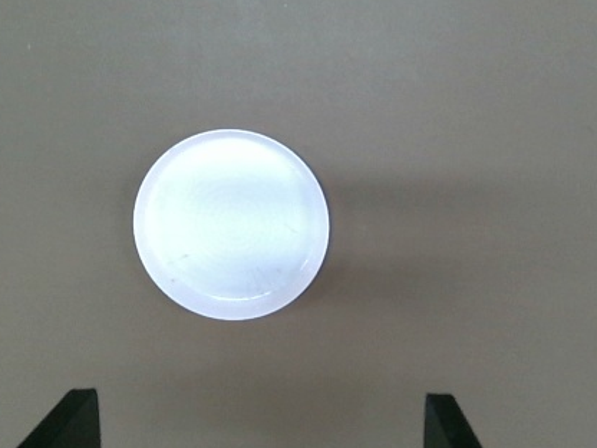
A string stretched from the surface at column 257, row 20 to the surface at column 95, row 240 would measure 26 cm.
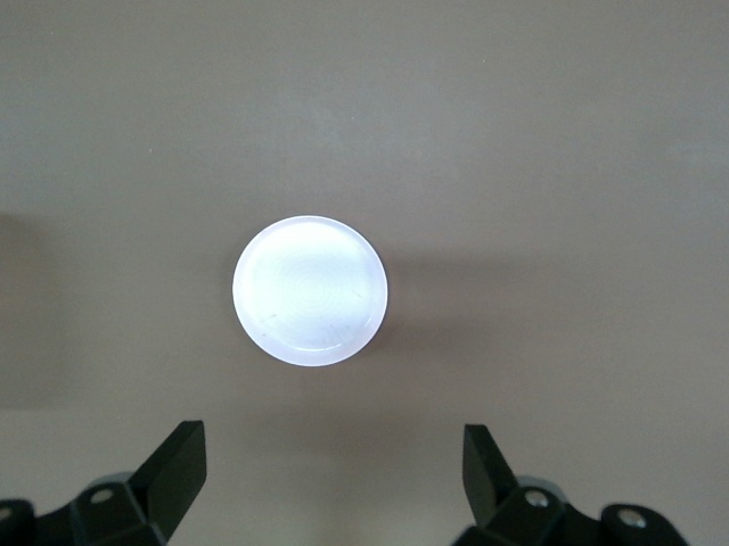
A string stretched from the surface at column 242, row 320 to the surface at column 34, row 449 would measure 35 cm.
